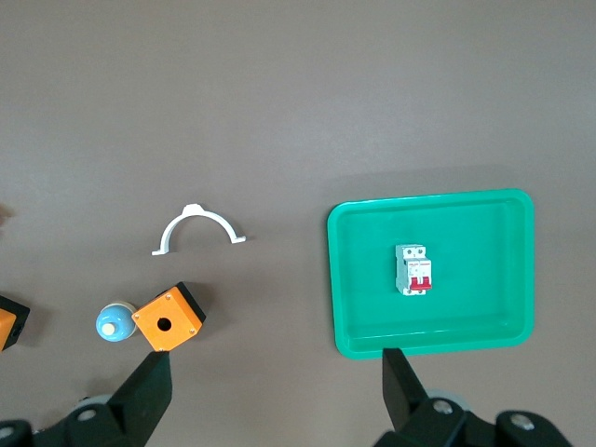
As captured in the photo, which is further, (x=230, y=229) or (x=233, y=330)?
(x=233, y=330)

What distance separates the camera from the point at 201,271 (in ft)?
1.969

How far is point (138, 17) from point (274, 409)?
2.237ft

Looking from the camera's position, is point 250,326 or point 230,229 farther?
point 250,326

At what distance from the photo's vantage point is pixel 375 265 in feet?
1.978

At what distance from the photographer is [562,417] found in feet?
2.107

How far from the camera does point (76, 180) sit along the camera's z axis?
57.8 cm

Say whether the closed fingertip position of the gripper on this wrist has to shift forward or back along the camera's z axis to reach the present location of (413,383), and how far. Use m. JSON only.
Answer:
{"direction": "back", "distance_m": 0.045}

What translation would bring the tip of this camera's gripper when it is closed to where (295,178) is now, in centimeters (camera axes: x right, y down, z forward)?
(0.3, -13.5, 42.0)

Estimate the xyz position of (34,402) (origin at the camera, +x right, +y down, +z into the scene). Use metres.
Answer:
(-0.462, 0.310, 0.622)

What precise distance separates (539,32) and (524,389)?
602mm

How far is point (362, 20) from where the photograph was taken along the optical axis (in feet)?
1.822

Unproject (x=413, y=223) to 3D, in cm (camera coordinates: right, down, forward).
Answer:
(18.8, -0.3, 59.5)

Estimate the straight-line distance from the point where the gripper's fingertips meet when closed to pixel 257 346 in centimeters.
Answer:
48.2

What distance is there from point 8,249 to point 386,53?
690mm

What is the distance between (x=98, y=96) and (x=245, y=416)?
1.934ft

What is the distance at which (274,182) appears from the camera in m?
0.585

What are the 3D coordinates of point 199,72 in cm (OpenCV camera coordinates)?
(-15.7, -23.9, 56.1)

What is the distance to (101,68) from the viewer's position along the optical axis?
55.7 cm

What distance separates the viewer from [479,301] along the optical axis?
0.613 meters

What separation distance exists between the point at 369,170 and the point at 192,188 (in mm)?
288

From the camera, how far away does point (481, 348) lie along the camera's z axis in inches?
23.55

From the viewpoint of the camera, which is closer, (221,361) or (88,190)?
(88,190)

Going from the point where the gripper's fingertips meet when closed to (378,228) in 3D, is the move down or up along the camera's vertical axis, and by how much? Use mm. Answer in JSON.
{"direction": "up", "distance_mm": 54}

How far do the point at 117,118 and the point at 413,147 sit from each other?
1.554 feet
